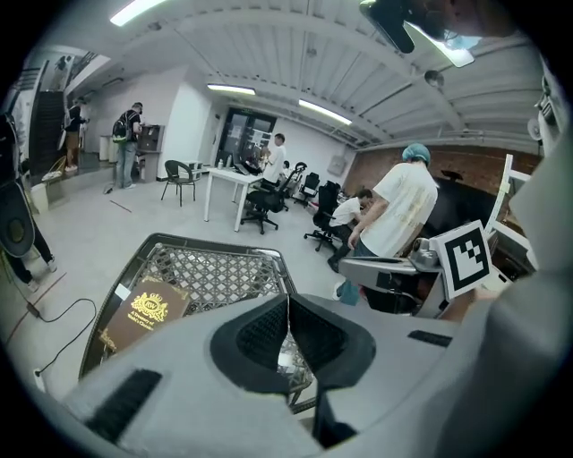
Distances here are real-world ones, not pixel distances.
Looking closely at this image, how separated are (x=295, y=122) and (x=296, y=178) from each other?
2.53 m

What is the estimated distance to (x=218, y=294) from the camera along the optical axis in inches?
15.14

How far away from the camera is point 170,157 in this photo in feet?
7.94

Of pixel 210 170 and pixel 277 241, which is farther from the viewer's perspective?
pixel 277 241

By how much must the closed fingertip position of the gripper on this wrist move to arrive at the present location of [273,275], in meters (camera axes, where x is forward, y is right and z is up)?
(0.438, -0.063, -0.148)

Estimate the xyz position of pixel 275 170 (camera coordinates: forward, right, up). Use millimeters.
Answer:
(2268, -197, 1016)

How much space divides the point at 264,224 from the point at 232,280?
196.8 cm

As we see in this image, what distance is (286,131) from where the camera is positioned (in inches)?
161.49

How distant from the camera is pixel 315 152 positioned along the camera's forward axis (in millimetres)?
4305

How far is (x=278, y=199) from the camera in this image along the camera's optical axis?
2.02m

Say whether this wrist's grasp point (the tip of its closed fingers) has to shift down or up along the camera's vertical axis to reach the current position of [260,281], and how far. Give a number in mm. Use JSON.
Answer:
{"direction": "down", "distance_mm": 154}

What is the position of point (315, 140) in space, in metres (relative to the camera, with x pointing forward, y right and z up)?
(4.151, 1.003, 3.018)

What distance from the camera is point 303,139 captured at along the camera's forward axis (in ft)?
13.62

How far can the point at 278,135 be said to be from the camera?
6.843ft

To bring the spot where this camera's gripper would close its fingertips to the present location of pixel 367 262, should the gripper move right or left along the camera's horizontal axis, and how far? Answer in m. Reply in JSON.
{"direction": "right", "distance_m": 0.100}

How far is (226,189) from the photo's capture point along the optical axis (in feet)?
11.14

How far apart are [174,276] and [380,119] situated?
3.97 metres

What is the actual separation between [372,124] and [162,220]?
4.59m

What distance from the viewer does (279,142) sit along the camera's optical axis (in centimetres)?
212.6

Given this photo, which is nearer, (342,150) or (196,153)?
(196,153)

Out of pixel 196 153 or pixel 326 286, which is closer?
pixel 326 286

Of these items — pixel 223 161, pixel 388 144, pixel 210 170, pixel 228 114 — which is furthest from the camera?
pixel 228 114

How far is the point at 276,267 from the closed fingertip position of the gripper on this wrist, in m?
0.50

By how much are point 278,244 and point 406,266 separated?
1.88m

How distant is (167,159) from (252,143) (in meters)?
2.94

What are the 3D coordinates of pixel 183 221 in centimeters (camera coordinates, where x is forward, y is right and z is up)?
(160.8, -143.1, 9.2)

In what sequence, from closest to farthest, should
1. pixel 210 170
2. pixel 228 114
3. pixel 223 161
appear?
pixel 210 170 < pixel 223 161 < pixel 228 114
